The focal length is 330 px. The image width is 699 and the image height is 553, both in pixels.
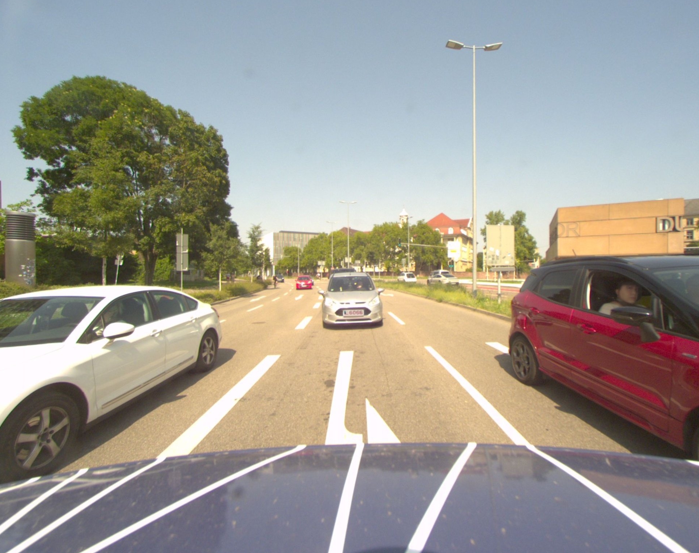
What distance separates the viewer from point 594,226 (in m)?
29.8

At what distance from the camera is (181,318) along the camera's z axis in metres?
5.09

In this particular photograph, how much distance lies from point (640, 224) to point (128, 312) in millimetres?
37505

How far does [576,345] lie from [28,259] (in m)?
20.5

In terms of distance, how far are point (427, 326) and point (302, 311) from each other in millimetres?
6918

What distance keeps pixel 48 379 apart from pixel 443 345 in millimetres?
6438

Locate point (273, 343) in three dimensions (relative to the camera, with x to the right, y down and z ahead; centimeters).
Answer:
(-186, 165, 823)

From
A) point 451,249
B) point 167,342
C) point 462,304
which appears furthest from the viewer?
point 451,249

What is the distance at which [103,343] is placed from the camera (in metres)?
3.66

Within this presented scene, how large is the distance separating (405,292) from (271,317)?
42.6 ft

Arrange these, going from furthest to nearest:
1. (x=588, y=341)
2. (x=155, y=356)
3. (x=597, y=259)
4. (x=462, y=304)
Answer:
1. (x=597, y=259)
2. (x=462, y=304)
3. (x=155, y=356)
4. (x=588, y=341)

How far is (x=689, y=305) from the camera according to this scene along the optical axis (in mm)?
3196

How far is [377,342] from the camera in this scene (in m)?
7.87

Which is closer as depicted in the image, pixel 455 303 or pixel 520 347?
pixel 520 347

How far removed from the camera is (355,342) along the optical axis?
790cm

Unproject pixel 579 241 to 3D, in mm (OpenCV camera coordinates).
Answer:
(21628, -3258, 30378)

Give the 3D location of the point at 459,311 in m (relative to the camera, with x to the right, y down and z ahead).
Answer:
(4.40, 1.39, 13.04)

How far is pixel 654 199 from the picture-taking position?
27700mm

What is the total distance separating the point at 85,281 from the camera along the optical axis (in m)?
37.6

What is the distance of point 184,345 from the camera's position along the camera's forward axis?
187 inches

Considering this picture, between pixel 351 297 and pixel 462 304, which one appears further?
pixel 462 304

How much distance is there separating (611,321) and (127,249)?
13680 mm
